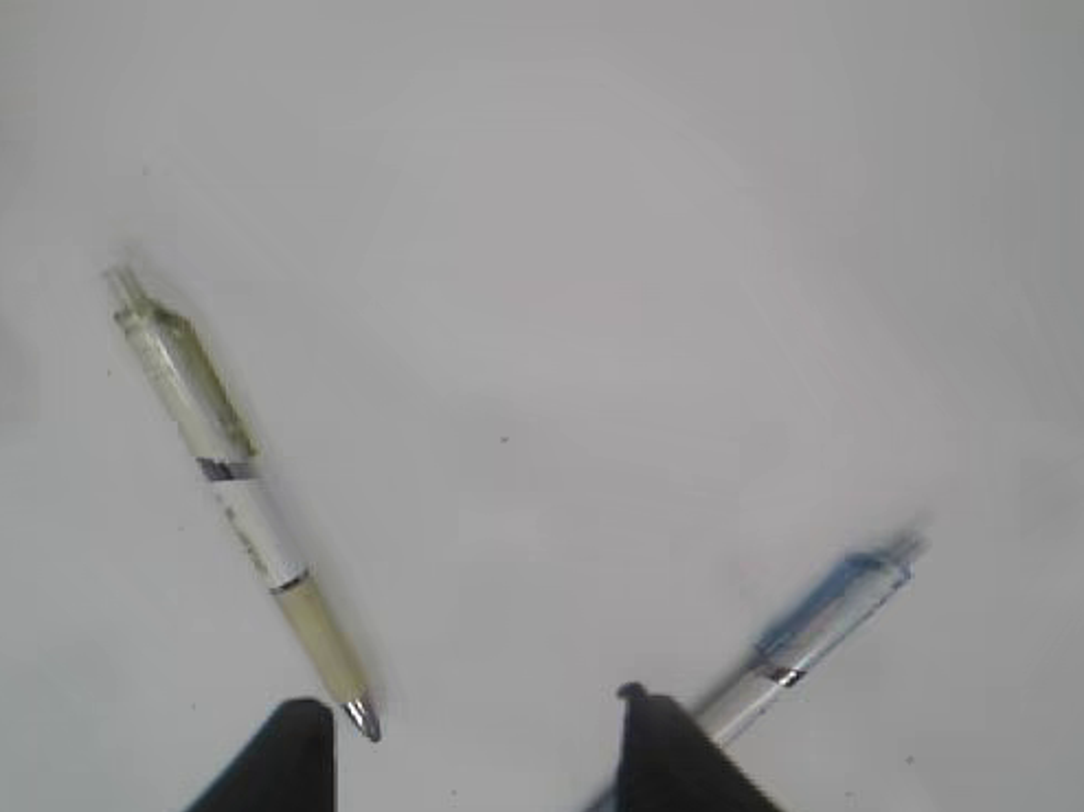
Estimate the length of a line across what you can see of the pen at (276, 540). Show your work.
True size ~ 14.6 cm
Opposite edges: (122, 266), (381, 727)
Size in the image = sqrt((381 - 122)**2 + (727 - 266)**2) = 529 px
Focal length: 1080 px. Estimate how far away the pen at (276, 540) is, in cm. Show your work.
Distance = focal length * true size / size in the image = 1080 * 14.6 / 529 = 29.8 cm
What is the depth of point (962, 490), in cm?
32.9
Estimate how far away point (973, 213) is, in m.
0.313
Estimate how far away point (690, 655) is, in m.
0.327
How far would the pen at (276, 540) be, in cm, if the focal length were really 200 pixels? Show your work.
Distance = focal length * true size / size in the image = 200 * 14.6 / 529 = 5.5 cm
